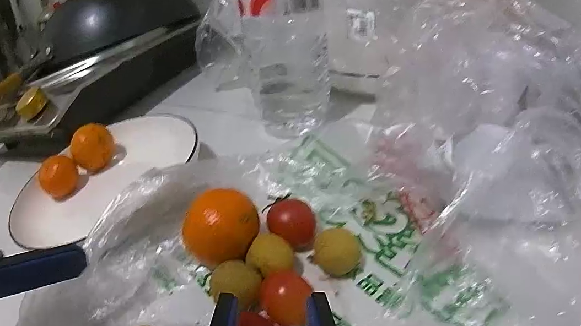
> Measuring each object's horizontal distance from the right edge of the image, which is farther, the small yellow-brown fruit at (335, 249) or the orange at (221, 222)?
the orange
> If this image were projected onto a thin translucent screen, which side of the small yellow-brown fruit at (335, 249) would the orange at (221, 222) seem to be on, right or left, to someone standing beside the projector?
left
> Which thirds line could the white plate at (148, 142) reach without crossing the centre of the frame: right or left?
left
